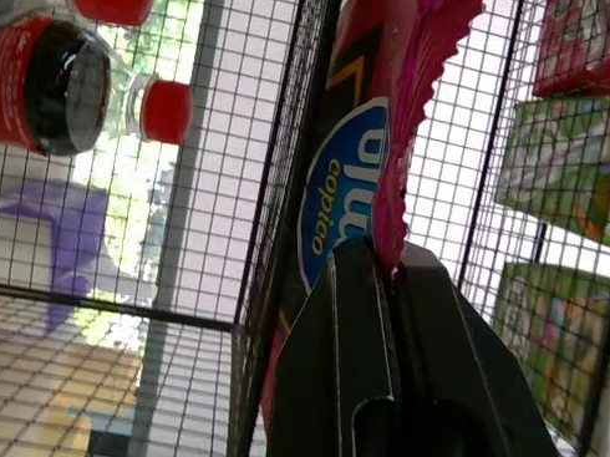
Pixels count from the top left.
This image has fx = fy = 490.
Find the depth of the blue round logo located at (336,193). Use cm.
12

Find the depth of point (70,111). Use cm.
20

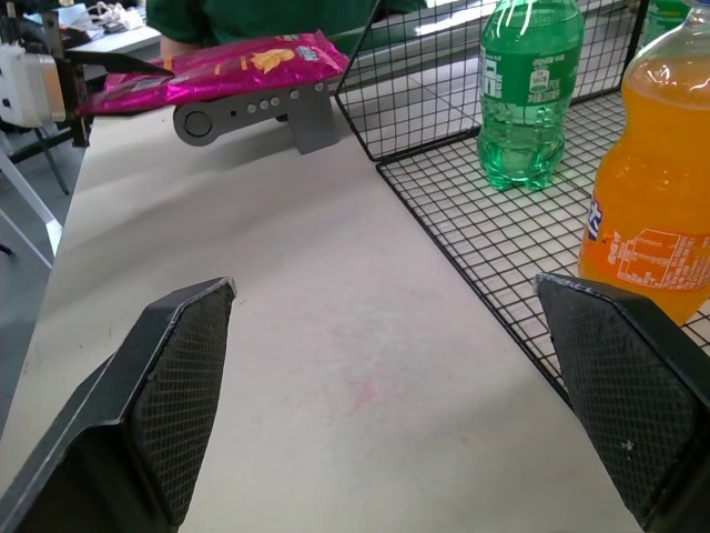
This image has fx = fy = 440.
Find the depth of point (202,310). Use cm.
8

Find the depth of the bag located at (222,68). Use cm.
36

